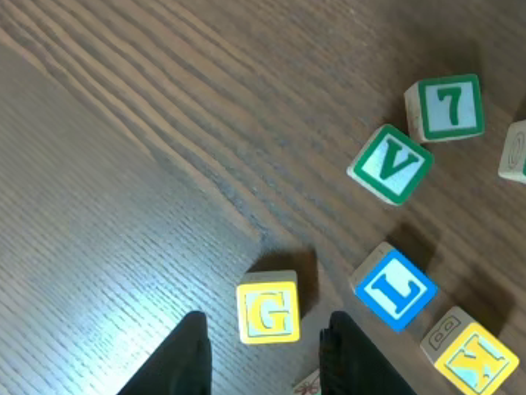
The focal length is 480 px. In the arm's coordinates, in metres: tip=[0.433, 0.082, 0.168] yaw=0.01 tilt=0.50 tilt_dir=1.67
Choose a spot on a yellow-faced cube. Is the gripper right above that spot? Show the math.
Yellow-faced cube: at (265, 292)
Where the gripper would land: (275, 243)
Offset right in the image ≈ -0.004 m
Offset up in the image ≈ -0.021 m
Image right, in the arm's axes = (cos(yaw), sin(yaw)) = (cos(0.01), sin(0.01)) = (1.000, 0.010)
Image up, in the arm's axes = (-sin(yaw), cos(yaw)) = (-0.010, 1.000)
Move = offset right × image right + offset up × image up = -0.004 × (1.000, 0.010) + (-0.021) × (-0.010, 1.000) = (-0.004, -0.021) m
Goal = tip + move = (0.433, 0.082) + (-0.004, -0.021) = (0.429, 0.061) m
Distance to move = √((-0.004)² + (-0.021)²) = 0.021 m
Lined up (within 0.02 m)? 0.021 ≥ 0.02, so no
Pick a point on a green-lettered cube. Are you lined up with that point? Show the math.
Green-lettered cube: at (391, 167)
Where the gripper would land: (275, 243)
Offset right in the image ≈ 0.057 m
Offset up in the image ≈ 0.041 m
Image right, in the arm's axes = (cos(yaw), sin(yaw)) = (cos(0.01), sin(0.01)) = (1.000, 0.010)
Image up, in the arm's axes = (-sin(yaw), cos(yaw)) = (-0.010, 1.000)
Move = offset right × image right + offset up × image up = 0.057 × (1.000, 0.010) + 0.041 × (-0.010, 1.000) = (0.057, 0.042) m
Goal = tip + move = (0.433, 0.082) + (0.057, 0.042) = (0.490, 0.124) m
Distance to move = √(0.057² + 0.042²) = 0.071 m
Lined up (within 0.02 m)? 0.071 ≥ 0.02, so no
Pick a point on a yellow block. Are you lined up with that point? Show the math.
Yellow block: at (479, 361)
Where the gripper would land: (275, 243)
Offset right in the image ≈ 0.100 m
Offset up in the image ≈ -0.053 m
Image right, in the arm's axes = (cos(yaw), sin(yaw)) = (cos(0.01), sin(0.01)) = (1.000, 0.010)
Image up, in the arm's axes = (-sin(yaw), cos(yaw)) = (-0.010, 1.000)
Move = offset right × image right + offset up × image up = 0.100 × (1.000, 0.010) + (-0.053) × (-0.010, 1.000) = (0.101, -0.052) m
Goal = tip + move = (0.433, 0.082) + (0.101, -0.052) = (0.534, 0.030) m
Distance to move = √(0.101² + (-0.052)²) = 0.114 m
Lined up (within 0.02 m)? 0.114 ≥ 0.02, so no
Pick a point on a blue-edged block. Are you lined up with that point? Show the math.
Blue-edged block: at (394, 288)
Where the gripper would land: (275, 243)
Offset right in the image ≈ 0.059 m
Offset up in the image ≈ -0.018 m
Image right, in the arm's axes = (cos(yaw), sin(yaw)) = (cos(0.01), sin(0.01)) = (1.000, 0.010)
Image up, in the arm's axes = (-sin(yaw), cos(yaw)) = (-0.010, 1.000)
Move = offset right × image right + offset up × image up = 0.059 × (1.000, 0.010) + (-0.018) × (-0.010, 1.000) = (0.059, -0.017) m
Goal = tip + move = (0.433, 0.082) + (0.059, -0.017) = (0.492, 0.065) m
Distance to move = √(0.059² + (-0.017)²) = 0.061 m
Lined up (within 0.02 m)? 0.061 ≥ 0.02, so no
